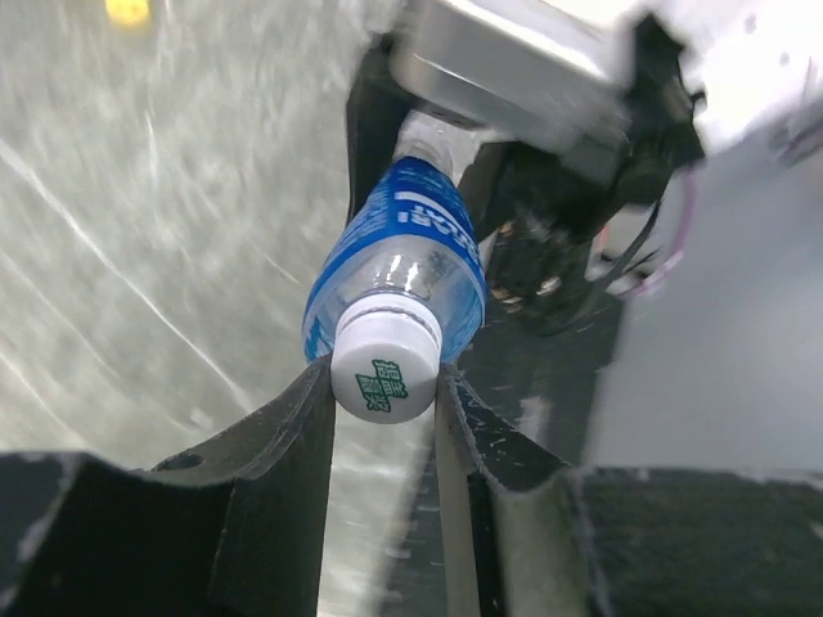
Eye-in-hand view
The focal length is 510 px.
- On the horizontal interval spanning the centers of the small yellow cap @ (133, 18) and the bottle @ (395, 305), which end, left or right, is the bottle @ (395, 305) at?
- right
- In a horizontally mirrored copy of this shot, the white cap @ (390, 337) sits on which side of the small yellow cap @ (133, 18), left or right?
- left
- Reading the picture as a north-up map, is the white cap @ (390, 337) further north than the small yellow cap @ (133, 18)?
- no
- In a depth image where larger numbers mean farther from the camera, which would have the larger value, the small yellow cap @ (133, 18) or the white cap @ (390, 337)?
- the small yellow cap
